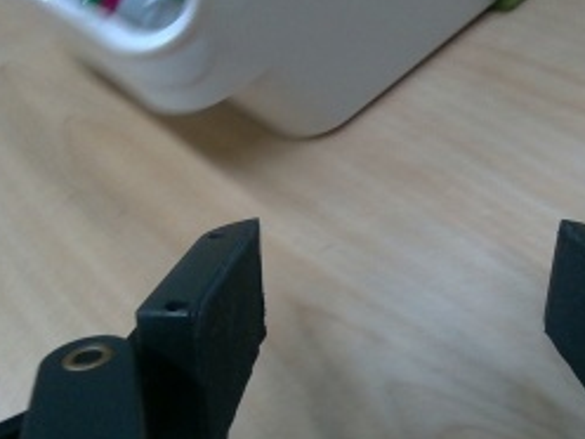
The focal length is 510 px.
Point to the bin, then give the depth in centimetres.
[329, 24], 14.3 cm
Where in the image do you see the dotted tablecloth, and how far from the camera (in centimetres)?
Not in this picture.
